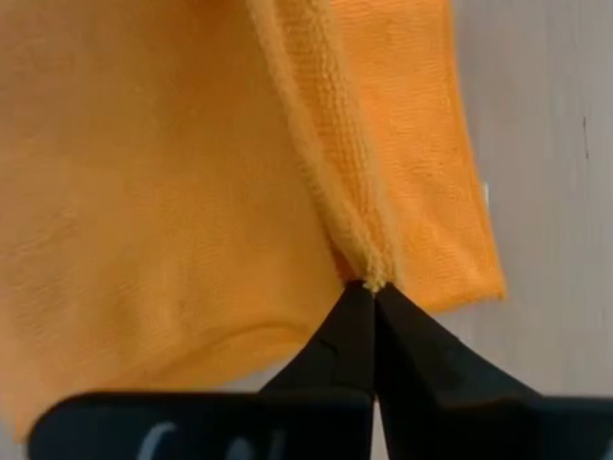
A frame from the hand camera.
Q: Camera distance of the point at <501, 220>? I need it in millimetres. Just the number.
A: 201
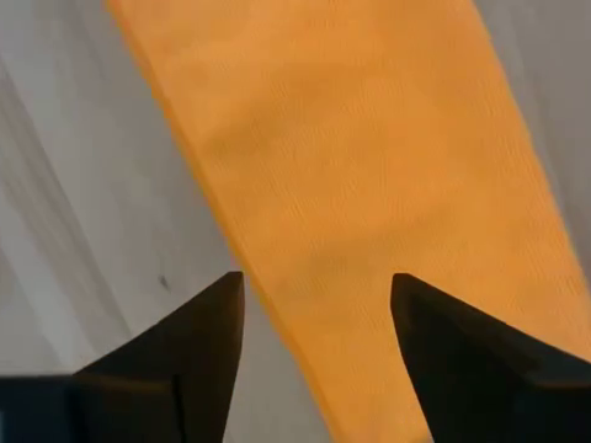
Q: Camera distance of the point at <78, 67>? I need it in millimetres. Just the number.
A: 197
